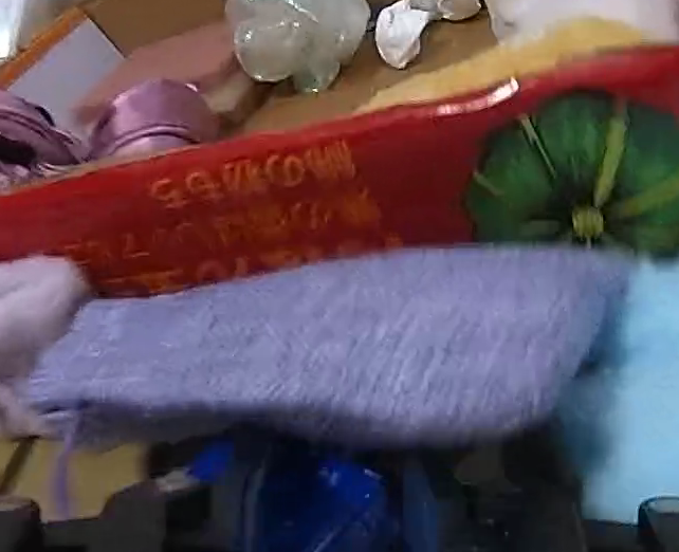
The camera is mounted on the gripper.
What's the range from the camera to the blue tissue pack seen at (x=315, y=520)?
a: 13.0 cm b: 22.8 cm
a
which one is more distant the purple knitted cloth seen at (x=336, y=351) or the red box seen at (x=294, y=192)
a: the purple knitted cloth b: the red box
b
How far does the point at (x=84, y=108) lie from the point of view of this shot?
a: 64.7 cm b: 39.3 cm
b
